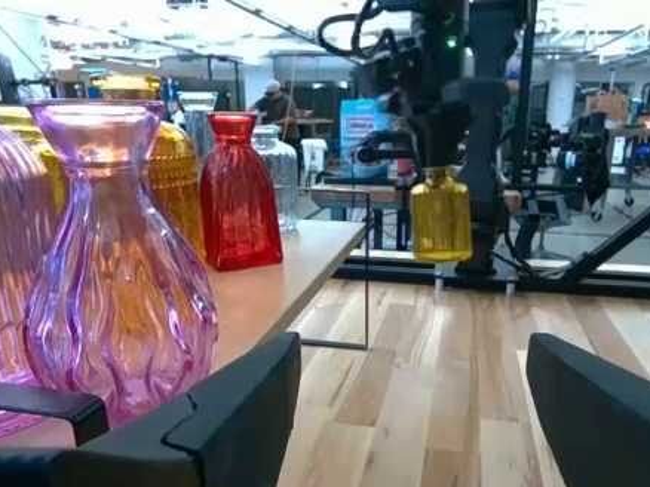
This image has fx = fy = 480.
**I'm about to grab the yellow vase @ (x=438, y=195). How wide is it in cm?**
For the yellow vase @ (x=438, y=195), the width is 6.0 centimetres.

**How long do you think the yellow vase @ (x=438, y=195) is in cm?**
The overall length of the yellow vase @ (x=438, y=195) works out to 9.7 centimetres.

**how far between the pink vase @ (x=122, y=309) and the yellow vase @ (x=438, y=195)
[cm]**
A straight line from the pink vase @ (x=122, y=309) to the yellow vase @ (x=438, y=195) would be 37.5 centimetres long.

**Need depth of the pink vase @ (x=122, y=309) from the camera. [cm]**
The estimated depth of the pink vase @ (x=122, y=309) from the camera is 15.2 centimetres.

